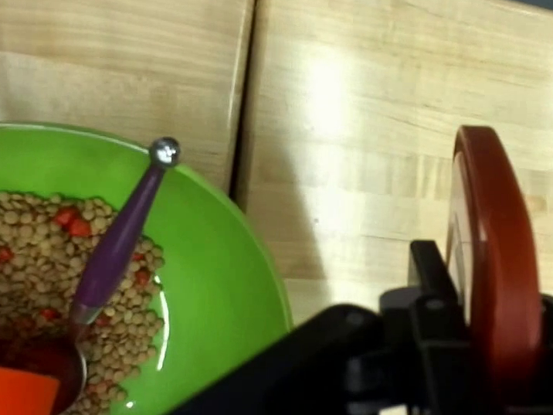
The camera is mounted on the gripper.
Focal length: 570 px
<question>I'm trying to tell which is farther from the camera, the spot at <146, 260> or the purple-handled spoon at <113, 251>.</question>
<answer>That would be the spot at <146, 260>.</answer>
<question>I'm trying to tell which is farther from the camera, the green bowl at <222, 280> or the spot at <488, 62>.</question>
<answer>That would be the spot at <488, 62>.</answer>
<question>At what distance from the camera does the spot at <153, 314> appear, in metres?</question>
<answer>Looks like 0.300 metres.</answer>
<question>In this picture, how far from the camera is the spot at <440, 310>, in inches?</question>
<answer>Somewhere near 4.8 inches.</answer>
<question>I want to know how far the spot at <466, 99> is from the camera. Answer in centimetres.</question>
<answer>It's 33.6 centimetres away.</answer>
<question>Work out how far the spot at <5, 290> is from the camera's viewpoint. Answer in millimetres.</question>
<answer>278 millimetres.</answer>
